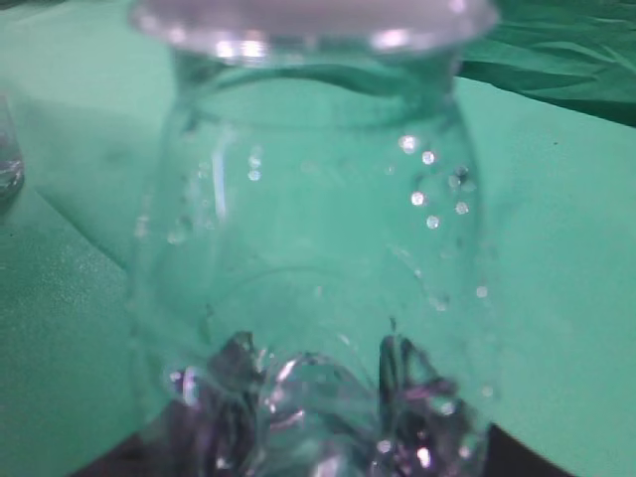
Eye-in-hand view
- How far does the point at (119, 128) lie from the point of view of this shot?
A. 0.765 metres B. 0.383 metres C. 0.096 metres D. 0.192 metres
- B.
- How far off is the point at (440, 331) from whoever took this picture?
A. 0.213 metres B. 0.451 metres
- A.
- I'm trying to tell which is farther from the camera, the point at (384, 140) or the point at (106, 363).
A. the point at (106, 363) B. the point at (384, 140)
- B.
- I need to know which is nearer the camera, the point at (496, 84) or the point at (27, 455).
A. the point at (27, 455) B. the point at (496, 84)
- A.
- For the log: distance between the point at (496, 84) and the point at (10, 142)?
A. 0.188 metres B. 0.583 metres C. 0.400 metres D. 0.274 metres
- C.
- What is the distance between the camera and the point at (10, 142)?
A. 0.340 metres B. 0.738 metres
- A.
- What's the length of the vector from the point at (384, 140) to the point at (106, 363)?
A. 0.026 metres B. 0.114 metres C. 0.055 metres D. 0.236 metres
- D.
